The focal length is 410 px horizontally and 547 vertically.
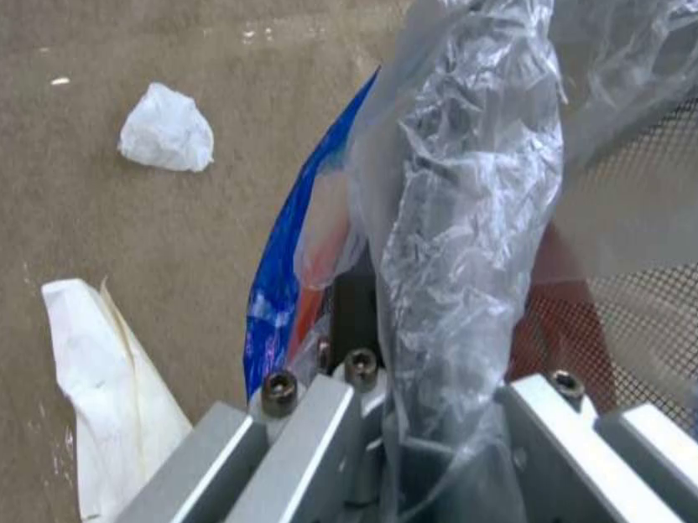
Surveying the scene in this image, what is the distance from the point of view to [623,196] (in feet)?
0.620

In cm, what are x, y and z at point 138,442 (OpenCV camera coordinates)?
(-19.0, 12.3, 37.5)

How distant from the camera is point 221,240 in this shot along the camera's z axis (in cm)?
52.2

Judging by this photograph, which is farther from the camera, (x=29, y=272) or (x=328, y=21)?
(x=328, y=21)

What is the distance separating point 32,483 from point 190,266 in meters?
0.212

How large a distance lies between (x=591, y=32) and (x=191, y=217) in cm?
47.0

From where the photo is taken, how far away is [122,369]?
38.2cm

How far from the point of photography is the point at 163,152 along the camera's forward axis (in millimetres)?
504

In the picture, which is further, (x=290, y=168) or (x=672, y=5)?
(x=290, y=168)

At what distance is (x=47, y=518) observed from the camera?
1.197 feet

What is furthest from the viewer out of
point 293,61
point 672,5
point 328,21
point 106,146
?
point 328,21

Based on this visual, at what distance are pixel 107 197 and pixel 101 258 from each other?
0.058 m

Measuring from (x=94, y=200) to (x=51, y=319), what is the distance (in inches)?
5.57

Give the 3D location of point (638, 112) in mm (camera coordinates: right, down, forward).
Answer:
(104, -40, 146)

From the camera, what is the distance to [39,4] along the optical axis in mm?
508

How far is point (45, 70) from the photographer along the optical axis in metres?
0.488

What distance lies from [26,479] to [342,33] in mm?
648

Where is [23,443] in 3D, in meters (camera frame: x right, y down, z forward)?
(-0.293, 0.123, 0.373)

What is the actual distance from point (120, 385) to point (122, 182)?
0.652ft

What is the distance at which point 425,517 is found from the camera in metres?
0.087

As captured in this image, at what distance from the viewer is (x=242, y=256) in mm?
528

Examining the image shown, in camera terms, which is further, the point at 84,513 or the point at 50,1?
the point at 50,1

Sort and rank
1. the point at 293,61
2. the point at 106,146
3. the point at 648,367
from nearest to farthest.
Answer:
1. the point at 648,367
2. the point at 106,146
3. the point at 293,61
